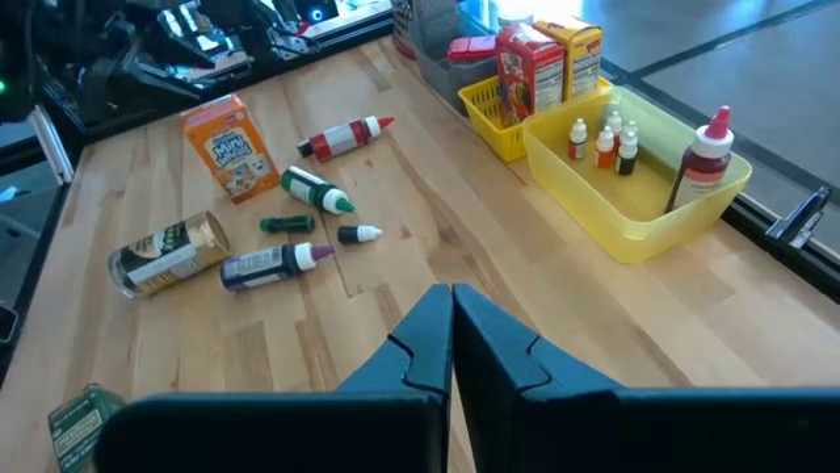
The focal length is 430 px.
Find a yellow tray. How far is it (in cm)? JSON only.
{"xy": [622, 222], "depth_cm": 35.1}
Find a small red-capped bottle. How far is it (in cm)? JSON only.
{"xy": [706, 157], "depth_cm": 34.8}
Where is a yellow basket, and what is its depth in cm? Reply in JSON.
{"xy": [479, 96], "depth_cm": 54.3}
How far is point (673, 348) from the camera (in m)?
0.33
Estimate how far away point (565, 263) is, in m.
0.41
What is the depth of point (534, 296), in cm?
38.7
